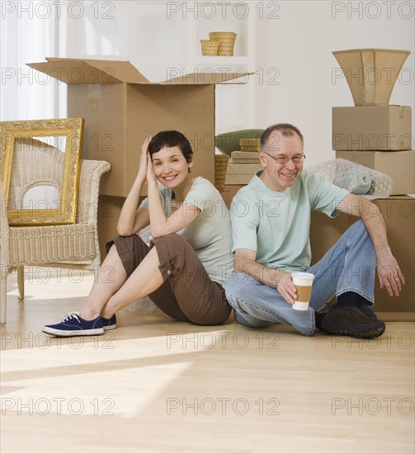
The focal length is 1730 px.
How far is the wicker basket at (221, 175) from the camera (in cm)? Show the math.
Edge pixels: (221, 154), (221, 192)
Real span ≈ 16.6 cm
Span in the image = 192 − 154 = 38 px
Distance = focal length × real span ÷ span in the image = 1730 × 16.6 ÷ 38 = 755.7 cm
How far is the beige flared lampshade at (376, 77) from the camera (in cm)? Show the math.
Edge pixels: (332, 53), (410, 53)
Real span ≈ 32.6 cm
Span in the image = 410 − 332 = 78 px
Distance = focal length × real span ÷ span in the image = 1730 × 32.6 ÷ 78 = 723.1 cm
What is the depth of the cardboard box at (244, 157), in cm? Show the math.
Edge pixels: (230, 157), (259, 158)
Real span ≈ 13.1 cm
Span in the image = √((259 − 230)² + (158 − 157)²) = 29 px
Distance = focal length × real span ÷ span in the image = 1730 × 13.1 ÷ 29 = 781.5 cm
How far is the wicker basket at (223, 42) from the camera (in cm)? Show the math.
Edge pixels: (208, 36), (236, 36)
Real span ≈ 18.8 cm
Span in the image = 236 − 208 = 28 px
Distance = focal length × real span ÷ span in the image = 1730 × 18.8 ÷ 28 = 1161.6 cm
